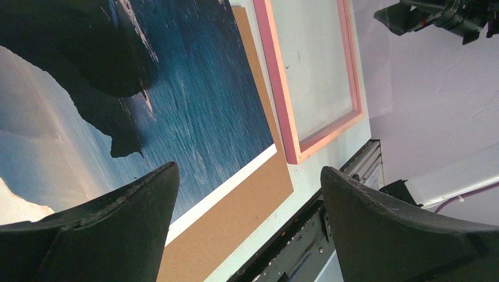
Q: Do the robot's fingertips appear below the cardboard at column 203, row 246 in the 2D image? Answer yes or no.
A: No.
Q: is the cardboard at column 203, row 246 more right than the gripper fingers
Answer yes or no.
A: No.
